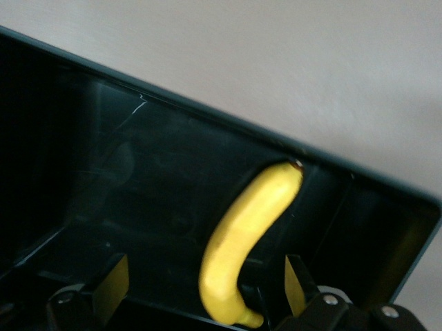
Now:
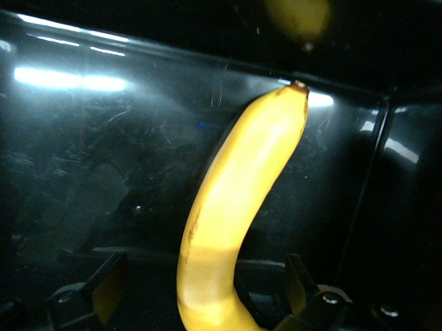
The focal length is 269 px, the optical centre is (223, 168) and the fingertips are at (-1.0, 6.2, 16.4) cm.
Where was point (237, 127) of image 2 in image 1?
[257, 184]
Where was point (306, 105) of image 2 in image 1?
[300, 178]
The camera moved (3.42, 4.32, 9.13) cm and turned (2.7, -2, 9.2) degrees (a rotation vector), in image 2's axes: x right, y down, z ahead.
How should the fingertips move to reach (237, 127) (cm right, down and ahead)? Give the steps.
Match in image 1: (257, 184)
Lens distortion: small
With the camera's turn undone = (257, 184) rotated by (-2.7, 2, -9.2) degrees = (270, 190)
Parallax in y = 190 - 127 = 63 px
Pixels from centre = 190 - 168 = 22 px
Depth = (focal length * move down - pixels from centre * move ahead) / parallax = (269 * 4.32 - 22 * 9.13) / 63 = (1162.08 - 200.86) / 63 = 961.22 / 63 = 15.3 cm
Right of the camera = (x - centre x) * depth / focal length = (237 - 223) * 15.3 / 269 = 0.8 cm
Down from the camera = (y - centre y) * depth / focal length = (127 - 168) * 15.3 / 269 = -2.3 cm
From the fingertips = (right, down, depth) - fingertips = (0.8, -2.3, 15.3) - (-1.0, 6.2, 16.4) = (1.8, -8.5, -1.1) cm
Between the fingers? no
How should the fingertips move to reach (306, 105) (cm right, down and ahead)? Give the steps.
Match in image 1: (300, 178)
Lens distortion: small
With the camera's turn undone = (300, 178) rotated by (-2.7, 2, -9.2) degrees = (312, 177)
Parallax in y = 177 - 105 = 72 px
Pixels from centre = 177 - 168 = 9 px
Depth = (focal length * move down - pixels from centre * move ahead) / parallax = (269 * 4.32 - 9 * 9.13) / 72 = (1162.08 - 82.17) / 72 = 1079.91 / 72 = 15.0 cm
Right of the camera = (x - centre x) * depth / focal length = (306 - 223) * 15.0 / 269 = 4.6 cm
Down from the camera = (y - centre y) * depth / focal length = (105 - 168) * 15.0 / 269 = -3.5 cm
From the fingertips = (right, down, depth) - fingertips = (4.6, -3.5, 15.0) - (-1.0, 6.2, 16.4) = (5.6, -9.7, -1.4) cm
Between the fingers? no
